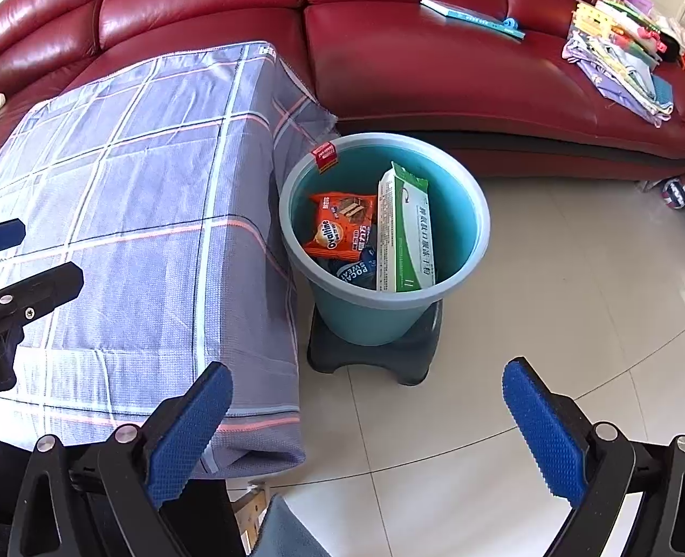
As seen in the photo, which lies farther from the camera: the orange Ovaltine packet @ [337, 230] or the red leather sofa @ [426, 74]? The red leather sofa
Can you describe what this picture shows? A bucket holding a few packaged items sits on a small stool between a cloth-covered table and a leather sofa, with gripper fingers in the foreground.
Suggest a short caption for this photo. A robot gripper reaches toward a bucket of packaged goods in a living room.
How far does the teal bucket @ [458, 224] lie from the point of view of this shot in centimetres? Around 39.7 cm
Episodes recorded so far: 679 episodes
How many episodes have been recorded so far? 679 episodes
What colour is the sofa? The sofa is dark red.
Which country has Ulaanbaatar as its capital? Mongolia
